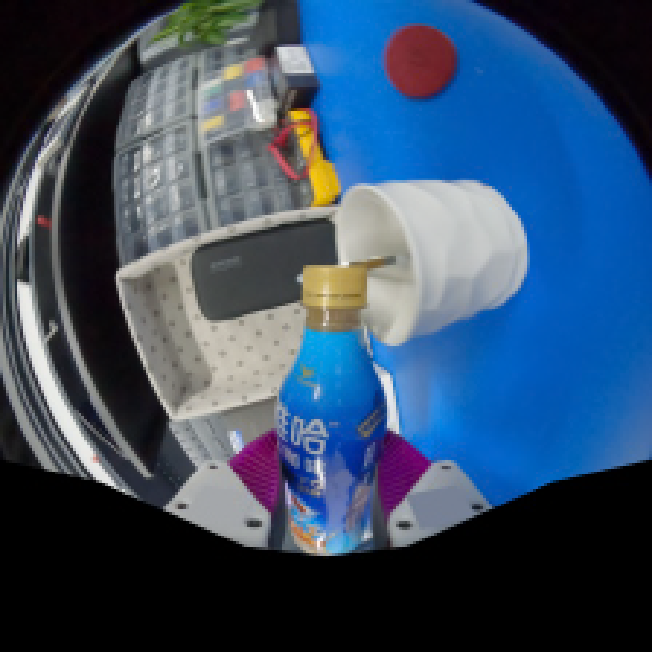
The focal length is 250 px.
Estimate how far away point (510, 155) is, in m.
0.090
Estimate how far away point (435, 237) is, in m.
0.086
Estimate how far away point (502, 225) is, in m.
0.099
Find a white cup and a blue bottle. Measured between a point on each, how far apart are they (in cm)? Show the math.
White cup: at (446, 245), depth ≈ 8.7 cm
Blue bottle: at (330, 408), depth ≈ 9.0 cm
Gap across the image ≈ 7.6 cm
Depth gap = 9.0 − 8.7 = 0.3 cm
Total distance = √(gap across the image² + depth gap²) = √(7.6² + 0.3²) = 7.6 cm
